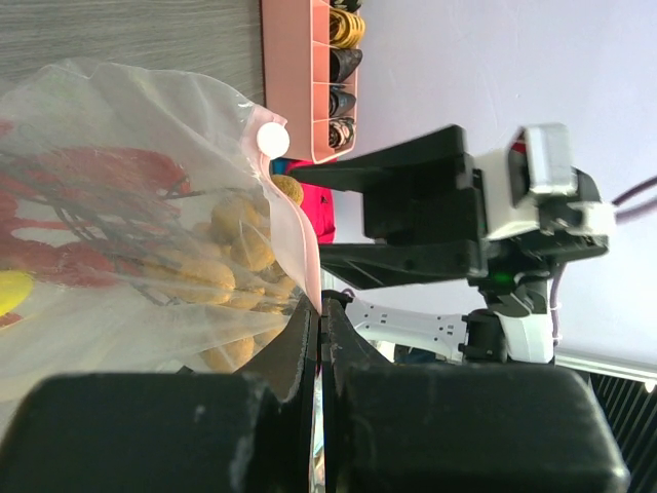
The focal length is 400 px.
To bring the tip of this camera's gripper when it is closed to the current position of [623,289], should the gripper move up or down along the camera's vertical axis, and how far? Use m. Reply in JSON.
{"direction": "down", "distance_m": 0.062}

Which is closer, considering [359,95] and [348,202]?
[359,95]

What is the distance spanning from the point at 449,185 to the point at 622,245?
2.212 ft

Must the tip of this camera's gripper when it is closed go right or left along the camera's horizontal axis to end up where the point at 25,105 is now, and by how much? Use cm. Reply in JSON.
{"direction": "left", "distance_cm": 20.8}

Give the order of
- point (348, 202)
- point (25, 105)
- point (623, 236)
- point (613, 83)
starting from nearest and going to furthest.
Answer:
point (25, 105) → point (613, 83) → point (623, 236) → point (348, 202)

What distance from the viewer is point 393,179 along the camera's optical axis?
0.298 m

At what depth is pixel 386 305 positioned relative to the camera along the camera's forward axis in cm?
103.7

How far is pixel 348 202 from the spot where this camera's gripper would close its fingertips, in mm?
807

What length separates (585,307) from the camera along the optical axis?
83.7 centimetres

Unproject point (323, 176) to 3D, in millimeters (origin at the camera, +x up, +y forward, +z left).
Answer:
(52, 292, 4)

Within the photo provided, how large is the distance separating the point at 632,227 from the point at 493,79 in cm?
37.4

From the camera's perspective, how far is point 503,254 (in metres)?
0.344

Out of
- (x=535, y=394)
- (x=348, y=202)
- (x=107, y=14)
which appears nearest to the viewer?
(x=535, y=394)

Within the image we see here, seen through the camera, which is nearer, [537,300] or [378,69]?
[537,300]

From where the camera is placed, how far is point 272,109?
622 mm

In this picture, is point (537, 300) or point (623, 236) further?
point (623, 236)

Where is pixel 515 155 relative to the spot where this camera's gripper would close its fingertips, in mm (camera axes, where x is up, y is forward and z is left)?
(75, 94, -117)

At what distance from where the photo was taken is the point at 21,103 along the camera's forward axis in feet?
0.907

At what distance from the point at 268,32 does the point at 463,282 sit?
66.2 cm

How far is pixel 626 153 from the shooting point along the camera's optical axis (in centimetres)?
70.0

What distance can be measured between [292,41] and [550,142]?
1.501ft

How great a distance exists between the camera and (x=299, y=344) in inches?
3.72

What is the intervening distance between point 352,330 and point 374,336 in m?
0.562

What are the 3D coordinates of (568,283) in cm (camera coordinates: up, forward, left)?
(-7.3, 82.5, -49.3)

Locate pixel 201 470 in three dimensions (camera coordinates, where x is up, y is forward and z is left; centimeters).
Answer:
(-1.6, 2.9, 0.9)

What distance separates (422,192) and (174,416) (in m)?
0.275

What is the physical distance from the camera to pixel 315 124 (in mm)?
687
